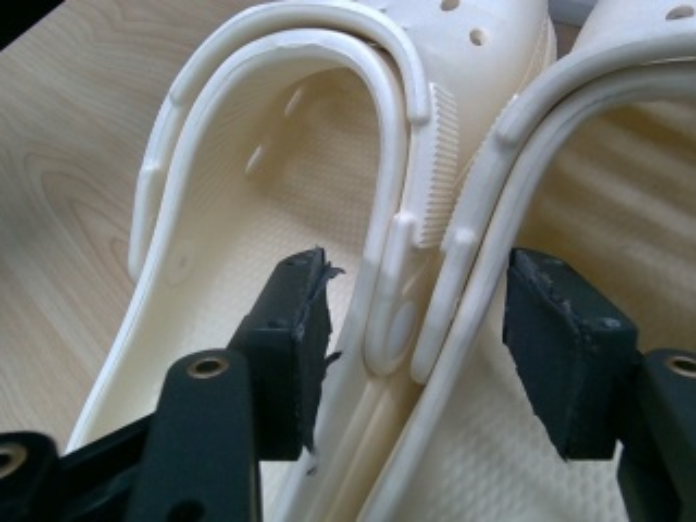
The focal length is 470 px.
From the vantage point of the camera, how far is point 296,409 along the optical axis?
7.4 centimetres

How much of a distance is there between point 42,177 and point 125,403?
21.0 cm

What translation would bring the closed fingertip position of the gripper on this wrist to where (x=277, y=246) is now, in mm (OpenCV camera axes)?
(-46, -12, 92)

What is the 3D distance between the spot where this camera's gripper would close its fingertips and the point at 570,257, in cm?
8.7

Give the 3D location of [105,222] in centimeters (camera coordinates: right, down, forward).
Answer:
(-12.6, -2.0, 25.5)

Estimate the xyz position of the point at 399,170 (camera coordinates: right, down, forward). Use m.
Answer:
(0.011, -0.020, 0.103)

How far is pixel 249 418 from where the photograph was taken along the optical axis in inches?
2.40

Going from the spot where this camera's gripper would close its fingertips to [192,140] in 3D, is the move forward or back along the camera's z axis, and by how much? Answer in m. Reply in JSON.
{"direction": "forward", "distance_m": 0.022}

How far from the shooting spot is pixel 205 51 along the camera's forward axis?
12.8 cm

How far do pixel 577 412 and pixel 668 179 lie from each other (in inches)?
5.65

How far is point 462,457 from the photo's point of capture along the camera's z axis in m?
0.148

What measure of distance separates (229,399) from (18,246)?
10.30 inches

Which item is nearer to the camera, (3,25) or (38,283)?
(38,283)

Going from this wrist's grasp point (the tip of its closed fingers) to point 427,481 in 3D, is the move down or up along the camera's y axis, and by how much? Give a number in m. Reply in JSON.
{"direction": "down", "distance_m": 0.063}

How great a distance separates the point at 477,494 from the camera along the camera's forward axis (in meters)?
0.142

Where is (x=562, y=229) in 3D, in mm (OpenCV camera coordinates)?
(82, -12, 175)

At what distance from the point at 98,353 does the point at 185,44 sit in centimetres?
21.1

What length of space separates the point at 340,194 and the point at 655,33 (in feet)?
0.464

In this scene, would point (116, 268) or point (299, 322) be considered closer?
point (299, 322)

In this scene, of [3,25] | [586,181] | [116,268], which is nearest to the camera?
[586,181]

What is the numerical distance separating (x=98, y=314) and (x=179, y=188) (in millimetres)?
119

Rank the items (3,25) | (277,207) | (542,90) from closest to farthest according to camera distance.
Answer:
(542,90)
(277,207)
(3,25)

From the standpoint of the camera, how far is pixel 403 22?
0.147 m

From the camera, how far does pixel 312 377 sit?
0.081 m

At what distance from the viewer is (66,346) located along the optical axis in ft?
0.729

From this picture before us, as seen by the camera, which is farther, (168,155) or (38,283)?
(38,283)

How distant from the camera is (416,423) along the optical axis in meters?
0.112
